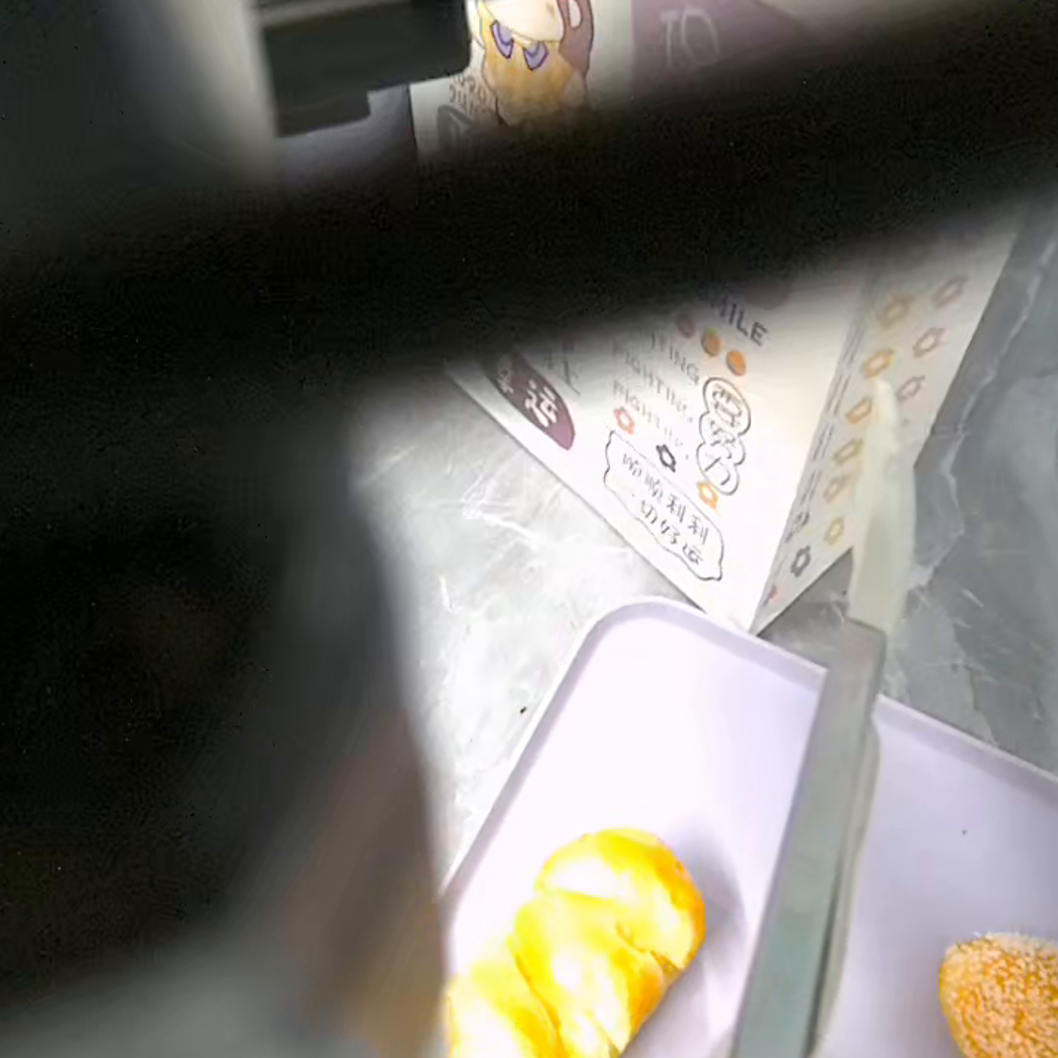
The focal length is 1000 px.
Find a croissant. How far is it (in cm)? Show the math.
Location: (545, 1009)
Edges: (503, 942), (632, 1036)
Size in pixels = √((632 - 503)² + (1036 - 942)²) = 160 px
Physical size ≈ 5.1 cm
Distance from the camera = focal length × physical size / size in pixels = 1000 × 5.1 / 160 = 31.9 cm
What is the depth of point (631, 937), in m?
0.34
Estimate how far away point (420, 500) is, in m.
0.48
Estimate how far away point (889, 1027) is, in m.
0.36
